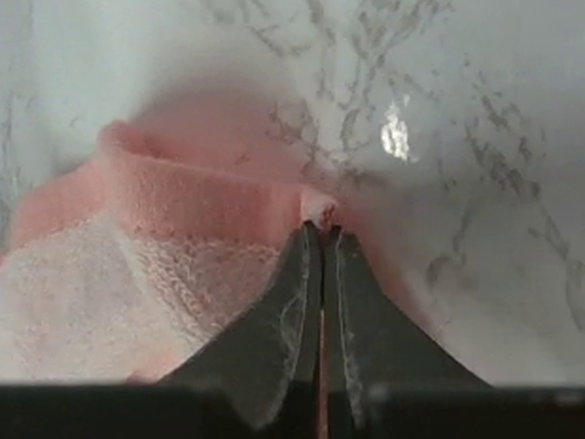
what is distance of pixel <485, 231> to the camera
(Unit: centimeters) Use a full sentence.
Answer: The distance from the camera to pixel <485, 231> is 13.6 cm.
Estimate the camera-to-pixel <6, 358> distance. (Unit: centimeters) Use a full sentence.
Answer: From the lens, pixel <6, 358> is about 22.6 cm away.
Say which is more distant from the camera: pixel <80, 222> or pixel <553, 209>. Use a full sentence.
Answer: In terms of distance to the camera, between pixel <80, 222> and pixel <553, 209> the larger belongs to pixel <80, 222>.
